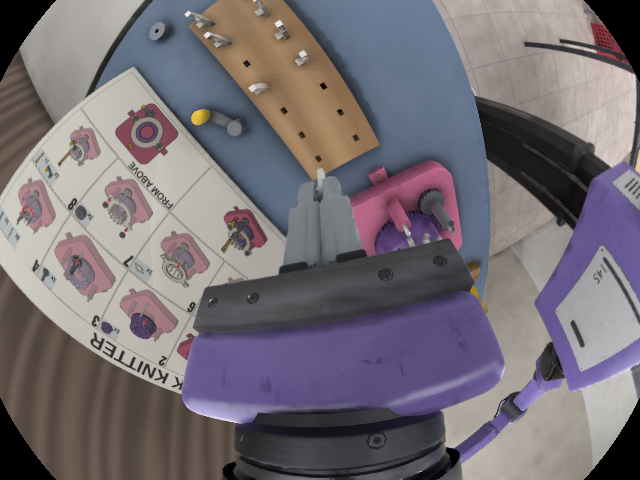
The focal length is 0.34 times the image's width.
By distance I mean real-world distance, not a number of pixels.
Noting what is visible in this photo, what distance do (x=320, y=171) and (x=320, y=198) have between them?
0.147ft

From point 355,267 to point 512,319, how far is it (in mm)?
2025

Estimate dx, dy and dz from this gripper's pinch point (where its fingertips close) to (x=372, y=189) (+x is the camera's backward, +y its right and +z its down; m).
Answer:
(-0.146, 0.073, -0.042)

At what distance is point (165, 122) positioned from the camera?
0.201 m

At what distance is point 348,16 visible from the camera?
0.147m

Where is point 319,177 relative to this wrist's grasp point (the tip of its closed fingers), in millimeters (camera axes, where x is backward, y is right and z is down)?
(-18, -2, -19)

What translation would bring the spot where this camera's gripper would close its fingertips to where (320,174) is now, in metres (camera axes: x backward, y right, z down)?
(-0.021, -0.002, -0.023)

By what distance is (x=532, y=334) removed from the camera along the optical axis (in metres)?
0.979

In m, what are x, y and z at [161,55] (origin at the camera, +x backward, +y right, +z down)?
(-0.150, -0.208, -0.242)

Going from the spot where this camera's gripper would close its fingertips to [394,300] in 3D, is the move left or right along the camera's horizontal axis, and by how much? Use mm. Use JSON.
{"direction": "right", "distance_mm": 18}

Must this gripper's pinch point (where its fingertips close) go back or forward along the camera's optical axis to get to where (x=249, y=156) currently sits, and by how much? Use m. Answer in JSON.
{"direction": "forward", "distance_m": 0.117}

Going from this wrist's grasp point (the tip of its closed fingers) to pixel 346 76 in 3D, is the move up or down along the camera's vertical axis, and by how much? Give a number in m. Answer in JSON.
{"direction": "up", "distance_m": 0.162}

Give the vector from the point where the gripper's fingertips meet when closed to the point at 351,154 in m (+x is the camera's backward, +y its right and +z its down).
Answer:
(-0.095, 0.036, -0.073)

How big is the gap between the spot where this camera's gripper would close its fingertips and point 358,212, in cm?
15.7

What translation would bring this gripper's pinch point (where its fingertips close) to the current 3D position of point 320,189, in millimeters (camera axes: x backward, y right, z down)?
(-2, -2, -6)

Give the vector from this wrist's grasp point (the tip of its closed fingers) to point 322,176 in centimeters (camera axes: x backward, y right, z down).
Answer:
(-1.8, 0.0, -2.0)

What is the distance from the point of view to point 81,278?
128mm

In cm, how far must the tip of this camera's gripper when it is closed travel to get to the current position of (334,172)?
15.3

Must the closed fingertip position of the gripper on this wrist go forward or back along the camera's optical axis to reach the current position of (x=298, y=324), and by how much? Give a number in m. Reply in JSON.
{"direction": "back", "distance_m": 0.092}
